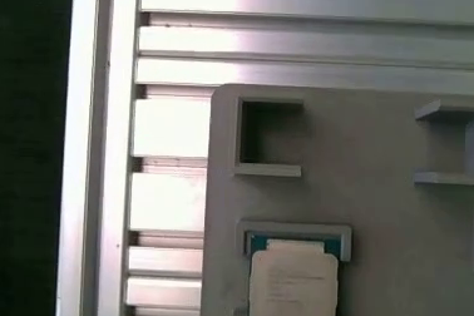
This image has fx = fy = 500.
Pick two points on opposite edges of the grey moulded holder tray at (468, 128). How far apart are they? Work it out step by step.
Physical size ≈ 3.9 cm
Edges: (461, 184), (463, 99)
Size in the image = √((463 - 461)² + (184 - 99)²) = 85 px
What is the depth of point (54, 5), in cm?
112.4
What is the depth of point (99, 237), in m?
0.271
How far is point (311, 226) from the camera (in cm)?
25.0
